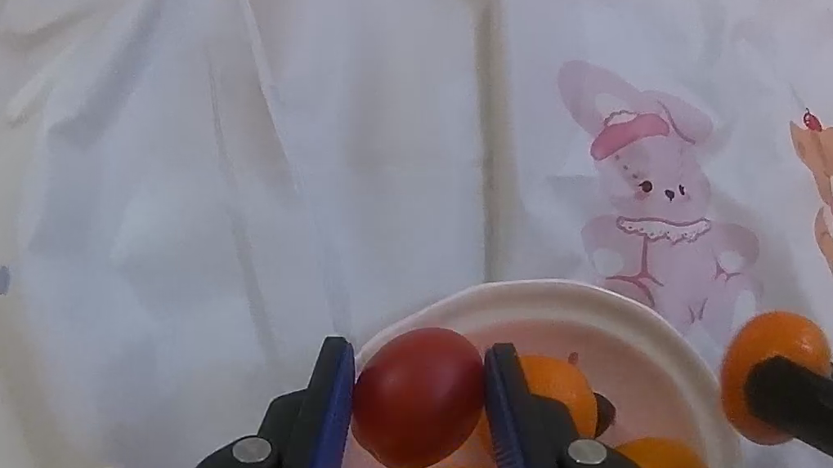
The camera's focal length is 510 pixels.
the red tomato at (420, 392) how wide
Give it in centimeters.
3.7

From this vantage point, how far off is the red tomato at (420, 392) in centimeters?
11.1

